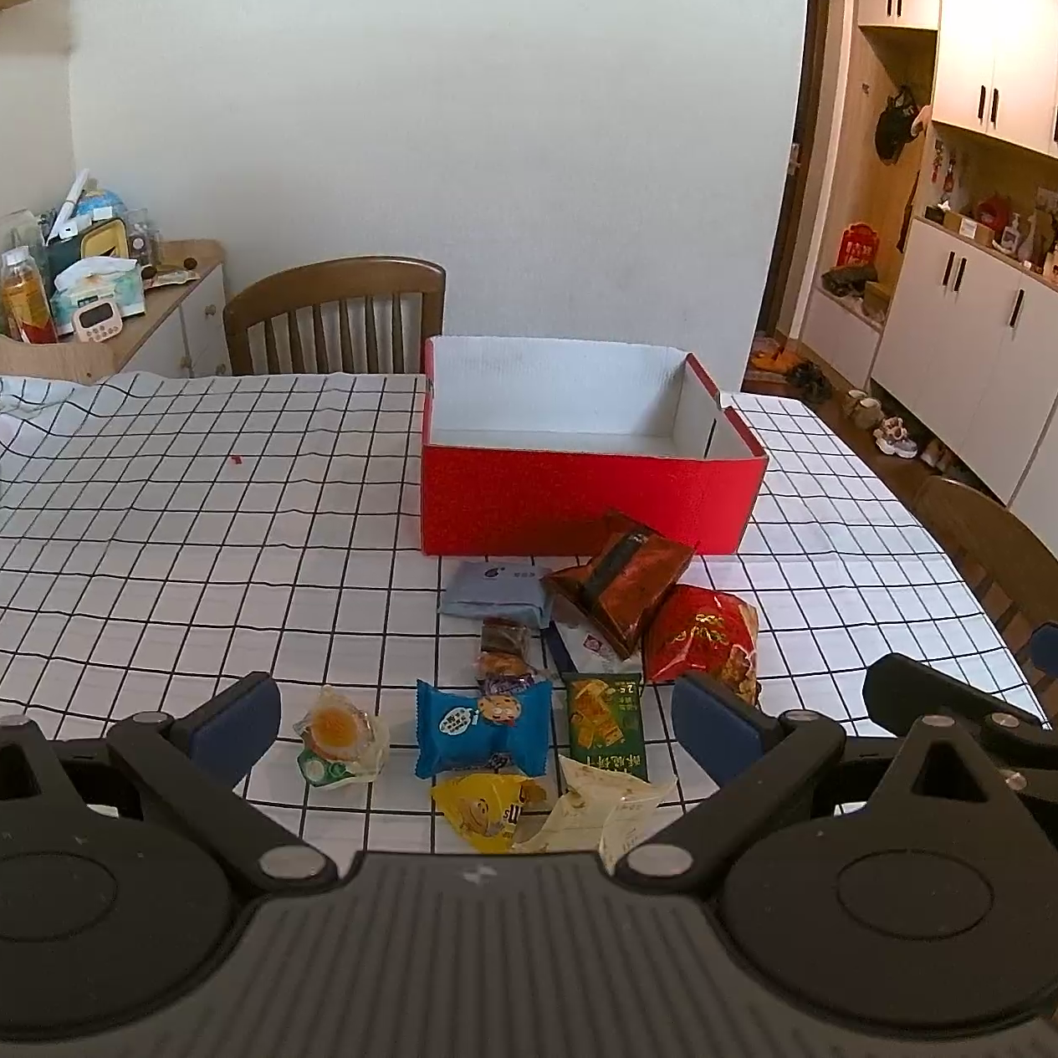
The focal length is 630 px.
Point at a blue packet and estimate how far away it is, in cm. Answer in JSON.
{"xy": [462, 731], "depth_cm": 34.9}
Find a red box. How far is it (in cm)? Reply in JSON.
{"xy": [555, 467], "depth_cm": 45.8}
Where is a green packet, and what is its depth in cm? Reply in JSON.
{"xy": [601, 704], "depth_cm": 38.2}
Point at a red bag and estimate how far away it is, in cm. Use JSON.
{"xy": [703, 629], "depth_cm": 38.3}
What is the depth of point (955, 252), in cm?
171.7
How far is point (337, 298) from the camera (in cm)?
111.7
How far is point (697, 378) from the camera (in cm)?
60.0
